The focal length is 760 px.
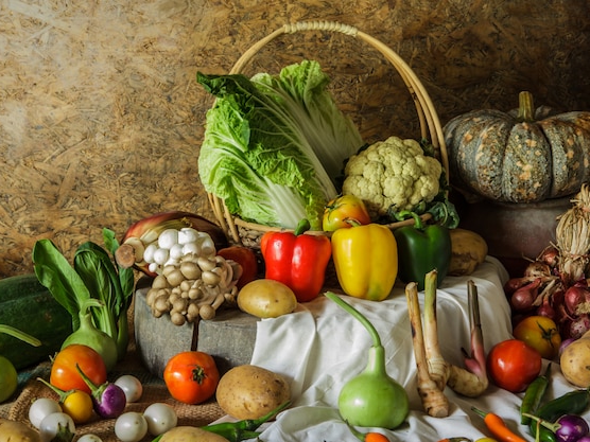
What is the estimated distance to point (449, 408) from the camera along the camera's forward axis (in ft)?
8.17

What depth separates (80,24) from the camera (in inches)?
146

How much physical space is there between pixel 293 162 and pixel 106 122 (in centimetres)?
125

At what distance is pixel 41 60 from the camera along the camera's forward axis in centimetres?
373

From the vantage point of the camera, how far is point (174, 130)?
3.91 meters

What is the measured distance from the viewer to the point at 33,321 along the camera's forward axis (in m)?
3.05

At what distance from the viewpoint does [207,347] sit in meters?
2.77

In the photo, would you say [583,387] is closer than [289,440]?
No

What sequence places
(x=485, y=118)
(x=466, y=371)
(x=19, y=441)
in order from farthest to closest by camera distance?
(x=485, y=118) → (x=466, y=371) → (x=19, y=441)

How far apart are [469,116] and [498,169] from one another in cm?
35

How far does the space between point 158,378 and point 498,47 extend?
2.45m

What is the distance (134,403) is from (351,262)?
0.94 m

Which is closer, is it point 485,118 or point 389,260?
point 389,260

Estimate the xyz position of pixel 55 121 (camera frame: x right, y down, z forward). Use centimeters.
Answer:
(-120, -50, 380)

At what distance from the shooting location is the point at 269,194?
10.3 ft

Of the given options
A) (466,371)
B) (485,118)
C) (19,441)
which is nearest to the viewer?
(19,441)

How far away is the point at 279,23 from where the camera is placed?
3845mm

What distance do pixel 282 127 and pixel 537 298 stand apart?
1.28 m

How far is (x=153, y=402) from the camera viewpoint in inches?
107

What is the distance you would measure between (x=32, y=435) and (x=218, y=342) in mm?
779

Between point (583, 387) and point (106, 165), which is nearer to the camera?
point (583, 387)

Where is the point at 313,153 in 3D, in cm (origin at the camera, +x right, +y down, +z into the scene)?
(8, -29, 325)

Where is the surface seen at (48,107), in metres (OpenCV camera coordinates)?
(-1.23, -0.57, 3.78)
